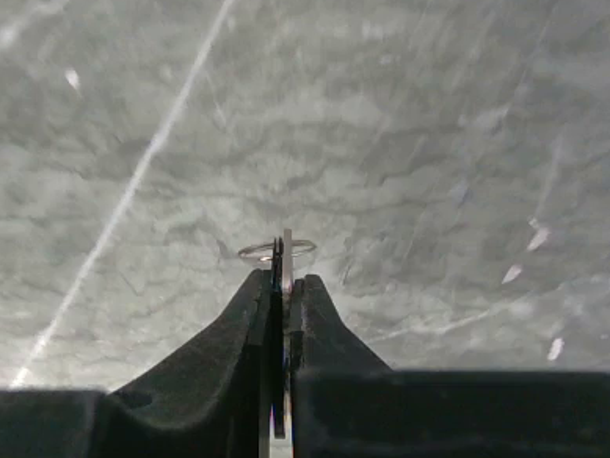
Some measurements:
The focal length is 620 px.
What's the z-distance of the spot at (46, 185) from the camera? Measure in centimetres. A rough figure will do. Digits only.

20

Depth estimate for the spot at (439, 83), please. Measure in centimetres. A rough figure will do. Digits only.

20

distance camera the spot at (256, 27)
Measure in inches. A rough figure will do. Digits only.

8

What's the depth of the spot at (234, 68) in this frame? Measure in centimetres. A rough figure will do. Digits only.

20

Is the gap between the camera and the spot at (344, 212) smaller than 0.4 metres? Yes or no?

Yes.

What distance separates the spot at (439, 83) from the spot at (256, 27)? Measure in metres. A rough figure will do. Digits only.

0.06

